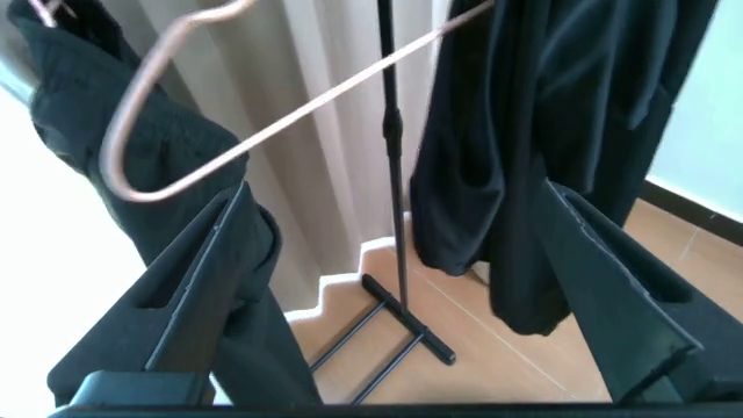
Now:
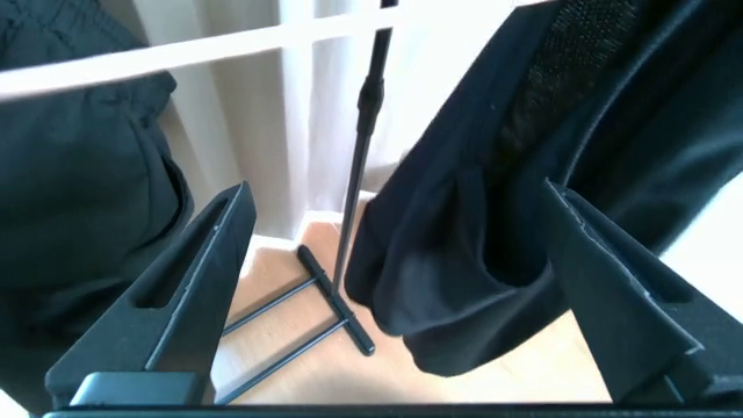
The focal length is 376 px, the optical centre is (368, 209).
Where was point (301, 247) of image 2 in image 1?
[364, 277]
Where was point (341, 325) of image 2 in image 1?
[419, 340]
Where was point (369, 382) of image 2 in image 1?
[459, 389]
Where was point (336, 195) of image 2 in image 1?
[384, 222]
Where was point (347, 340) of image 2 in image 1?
[428, 354]
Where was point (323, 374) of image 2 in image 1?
[413, 390]
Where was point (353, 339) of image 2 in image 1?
[433, 351]
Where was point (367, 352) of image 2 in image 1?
[449, 361]
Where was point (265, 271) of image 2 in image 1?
[337, 305]
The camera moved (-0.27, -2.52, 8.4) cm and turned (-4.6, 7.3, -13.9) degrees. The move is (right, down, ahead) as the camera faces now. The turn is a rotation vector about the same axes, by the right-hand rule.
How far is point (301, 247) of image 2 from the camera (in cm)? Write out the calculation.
In image 1: (364, 277)
Lens distortion: small
With the camera's turn undone = (364, 277) rotated by (4.6, -7.3, 13.9) degrees = (304, 238)
Disparity in y = 238 − 247 = -9 px, too small to triangulate
Depth by eye ≈ 130.1 cm
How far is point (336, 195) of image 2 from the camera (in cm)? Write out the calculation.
In image 1: (384, 222)
Lens distortion: small
With the camera's turn undone = (384, 222) rotated by (4.6, -7.3, 13.9) degrees = (337, 190)
Disparity in y = 190 − 195 = -5 px, too small to triangulate
Depth by eye ≈ 130.4 cm
